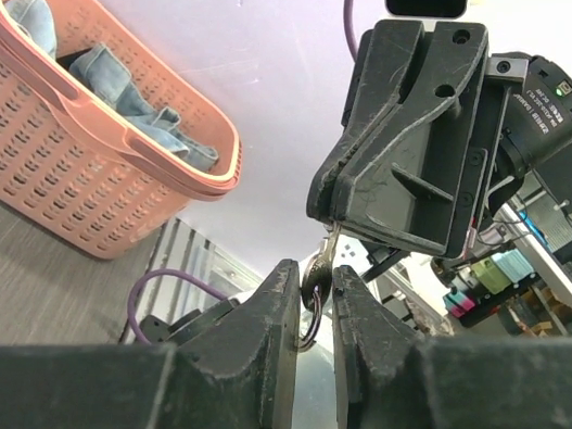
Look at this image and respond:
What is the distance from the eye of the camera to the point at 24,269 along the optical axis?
1.619 feet

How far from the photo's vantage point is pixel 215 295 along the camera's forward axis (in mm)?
650

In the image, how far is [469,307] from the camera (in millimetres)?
4401

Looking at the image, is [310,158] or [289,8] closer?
[289,8]

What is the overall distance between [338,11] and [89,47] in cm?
30.7

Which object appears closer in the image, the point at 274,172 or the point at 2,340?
the point at 2,340

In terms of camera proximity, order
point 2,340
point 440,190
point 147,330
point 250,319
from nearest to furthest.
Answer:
1. point 250,319
2. point 440,190
3. point 2,340
4. point 147,330

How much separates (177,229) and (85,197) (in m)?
0.23

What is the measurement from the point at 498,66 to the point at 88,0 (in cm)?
51.1

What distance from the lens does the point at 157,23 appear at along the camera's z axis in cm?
59.4

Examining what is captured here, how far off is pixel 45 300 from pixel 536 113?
473 mm

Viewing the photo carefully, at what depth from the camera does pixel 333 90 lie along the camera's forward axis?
63.7cm

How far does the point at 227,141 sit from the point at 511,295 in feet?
14.67

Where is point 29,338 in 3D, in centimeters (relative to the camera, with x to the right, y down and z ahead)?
(-23.8, 11.6, 45.3)

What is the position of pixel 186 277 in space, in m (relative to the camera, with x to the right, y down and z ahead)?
(-0.134, 0.086, 0.650)

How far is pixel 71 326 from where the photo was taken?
0.49 m

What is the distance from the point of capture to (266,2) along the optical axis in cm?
57.7

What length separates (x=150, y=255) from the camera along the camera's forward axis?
651 mm

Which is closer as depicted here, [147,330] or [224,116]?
[147,330]

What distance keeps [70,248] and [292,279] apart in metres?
0.50

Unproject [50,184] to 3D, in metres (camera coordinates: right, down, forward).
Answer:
(-0.240, -0.031, 0.498)

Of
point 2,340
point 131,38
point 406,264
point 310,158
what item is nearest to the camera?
point 2,340

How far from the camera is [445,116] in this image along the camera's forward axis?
0.629 feet
